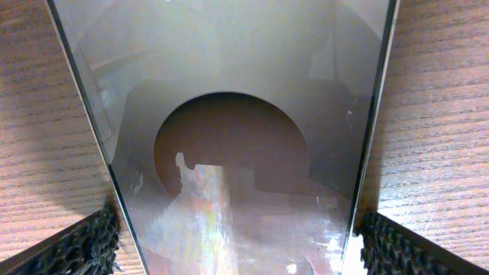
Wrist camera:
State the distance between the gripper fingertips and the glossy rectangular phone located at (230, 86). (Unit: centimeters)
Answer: 5.4 cm.
